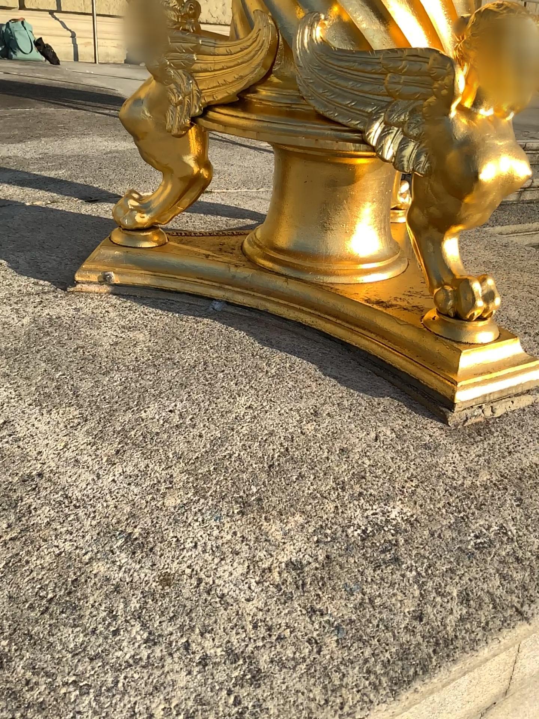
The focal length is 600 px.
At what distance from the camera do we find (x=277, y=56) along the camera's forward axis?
0.85 m

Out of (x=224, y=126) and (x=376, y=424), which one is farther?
(x=224, y=126)

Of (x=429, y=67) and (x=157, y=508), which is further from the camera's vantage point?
(x=429, y=67)

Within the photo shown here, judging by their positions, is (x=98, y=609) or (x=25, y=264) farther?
(x=25, y=264)

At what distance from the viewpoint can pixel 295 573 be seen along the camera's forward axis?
56cm

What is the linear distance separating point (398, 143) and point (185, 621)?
25.2 inches

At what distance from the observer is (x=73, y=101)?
3.12 m

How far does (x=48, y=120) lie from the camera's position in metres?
2.65

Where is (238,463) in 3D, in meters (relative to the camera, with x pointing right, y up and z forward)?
(-0.03, -0.13, 0.69)

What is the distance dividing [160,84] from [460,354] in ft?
2.09

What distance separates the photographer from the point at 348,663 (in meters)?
0.49

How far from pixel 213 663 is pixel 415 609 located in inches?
7.4

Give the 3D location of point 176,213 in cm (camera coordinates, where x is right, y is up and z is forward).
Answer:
(-17, 26, 112)

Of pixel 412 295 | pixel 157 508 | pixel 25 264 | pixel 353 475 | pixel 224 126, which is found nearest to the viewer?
pixel 157 508

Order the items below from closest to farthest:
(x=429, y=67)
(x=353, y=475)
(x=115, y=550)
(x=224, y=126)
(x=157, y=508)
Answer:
1. (x=115, y=550)
2. (x=157, y=508)
3. (x=353, y=475)
4. (x=429, y=67)
5. (x=224, y=126)

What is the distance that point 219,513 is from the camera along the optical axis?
2.04ft

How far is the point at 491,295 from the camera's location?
859mm

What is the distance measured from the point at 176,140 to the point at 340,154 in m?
0.29

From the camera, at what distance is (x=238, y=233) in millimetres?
1326

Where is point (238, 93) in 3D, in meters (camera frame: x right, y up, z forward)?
(-0.04, 0.39, 0.89)

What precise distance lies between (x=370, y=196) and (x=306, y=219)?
0.38ft

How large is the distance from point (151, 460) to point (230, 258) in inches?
19.7

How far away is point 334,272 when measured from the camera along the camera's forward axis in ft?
3.35
